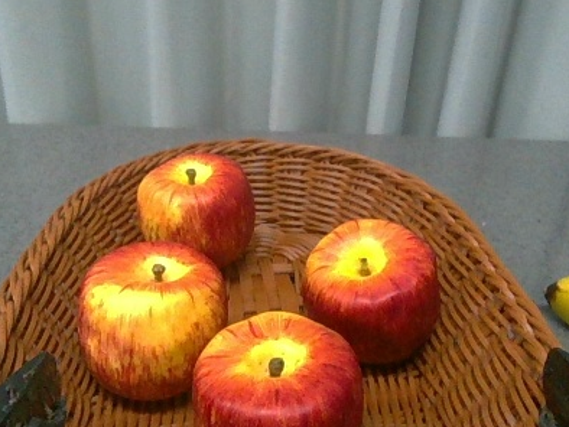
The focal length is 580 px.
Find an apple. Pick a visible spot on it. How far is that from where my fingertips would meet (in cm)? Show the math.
Where the fingertips would meet: pixel (289, 359), depth ≈ 10.2 cm
Apple: pixel (276, 388), depth ≈ 20.2 cm
Forward = object depth - fingertip depth = 20.2 - 10.2 = 10.0 cm
Right of the fingertips ≈ 0.4 cm
Down from the fingertips ≈ 3.2 cm
Straight-line distance = √(forward² + right² + down²) = √(10.0² + 0.4² + 3.2²) = 10.5 cm
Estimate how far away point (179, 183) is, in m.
0.332
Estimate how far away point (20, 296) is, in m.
0.258
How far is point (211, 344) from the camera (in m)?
0.227
